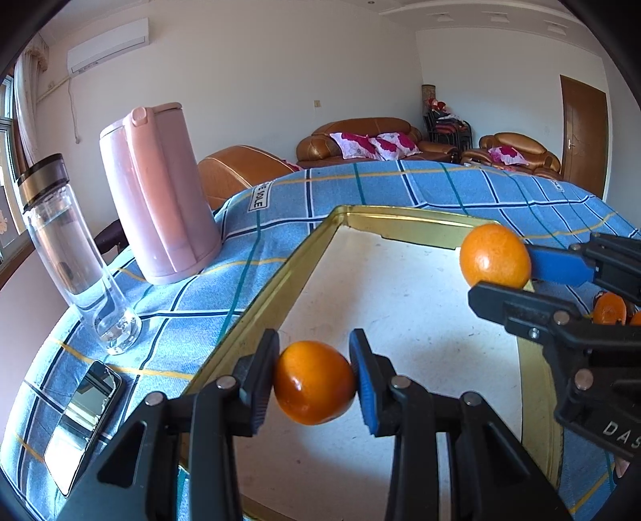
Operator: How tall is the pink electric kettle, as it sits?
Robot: 20.1 cm
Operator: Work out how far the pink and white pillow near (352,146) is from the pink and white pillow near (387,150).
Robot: 40.6 cm
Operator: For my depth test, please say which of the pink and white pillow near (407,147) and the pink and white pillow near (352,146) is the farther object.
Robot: the pink and white pillow near (407,147)
